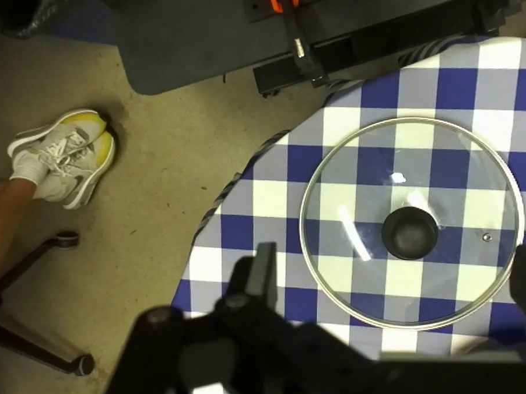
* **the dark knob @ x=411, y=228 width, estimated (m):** 0.06
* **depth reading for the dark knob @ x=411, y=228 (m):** 0.45
